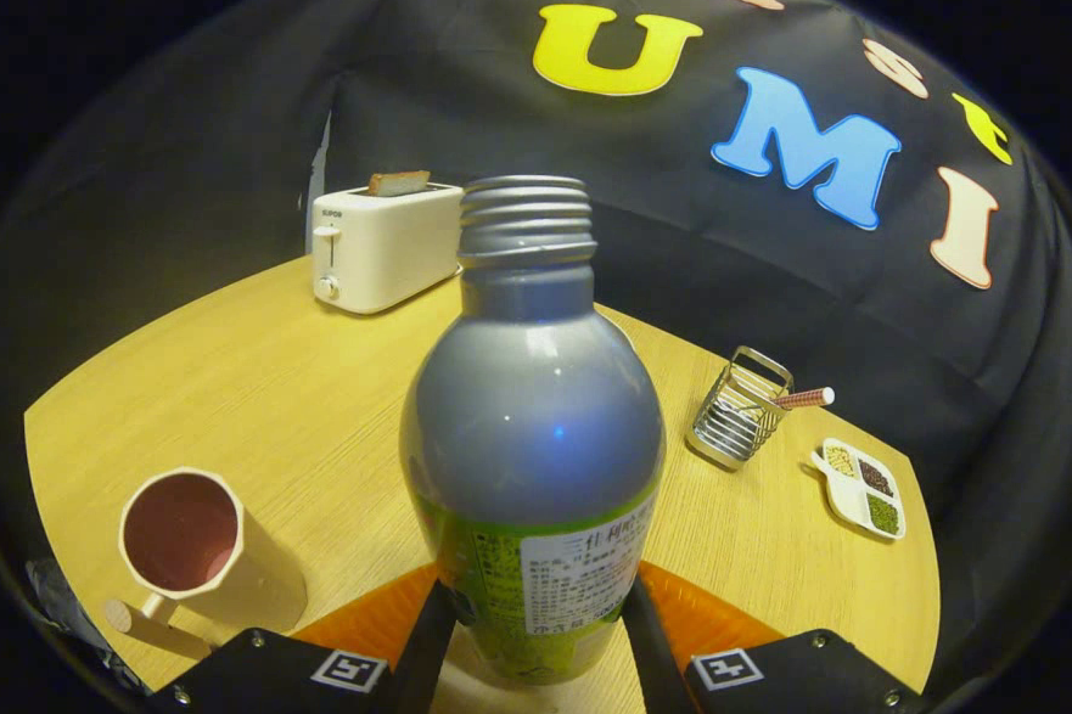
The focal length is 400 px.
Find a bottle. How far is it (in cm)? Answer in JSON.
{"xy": [531, 429], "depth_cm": 7.1}
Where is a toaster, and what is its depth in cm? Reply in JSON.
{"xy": [385, 239], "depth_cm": 42.2}
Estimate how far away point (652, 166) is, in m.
0.58
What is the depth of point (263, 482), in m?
0.28
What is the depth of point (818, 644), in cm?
6.4
